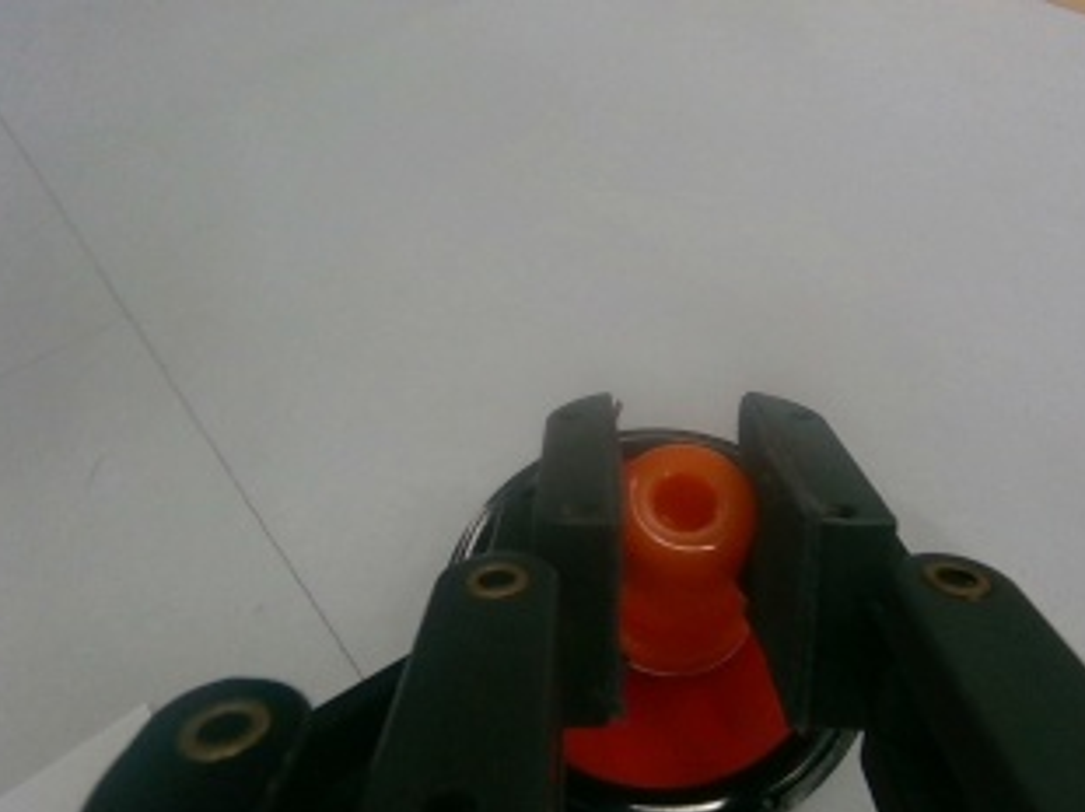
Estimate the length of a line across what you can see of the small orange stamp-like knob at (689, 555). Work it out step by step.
Real size ~ 2.8 cm
Edges: (689, 446), (689, 670)
Size in pixels = 670 - 446 = 224 px
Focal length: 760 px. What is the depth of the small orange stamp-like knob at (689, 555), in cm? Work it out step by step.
Depth = focal length * real size / size in pixels = 760 * 2.8 / 224 = 9.5 cm
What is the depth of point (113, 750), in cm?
12.1
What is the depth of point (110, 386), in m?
0.170
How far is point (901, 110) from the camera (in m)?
0.225
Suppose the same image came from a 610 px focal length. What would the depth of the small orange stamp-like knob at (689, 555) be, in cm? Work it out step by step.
Depth = focal length * real size / size in pixels = 610 * 2.8 / 224 = 7.6 cm
